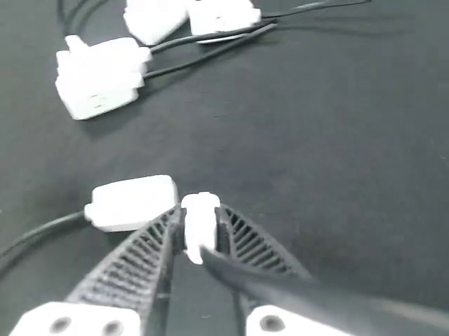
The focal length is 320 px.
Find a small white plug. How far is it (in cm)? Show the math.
Location: (200, 208)
Endpoints: (184, 228), (217, 228)
Size in the image = 217 − 184 = 33 px
True size ≈ 1.2 cm
Depth = focal length × true size / size in the image = 320 × 1.2 / 33 = 11.6 cm
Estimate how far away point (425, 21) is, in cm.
26.9
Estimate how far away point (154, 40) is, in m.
0.271
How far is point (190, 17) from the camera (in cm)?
26.9
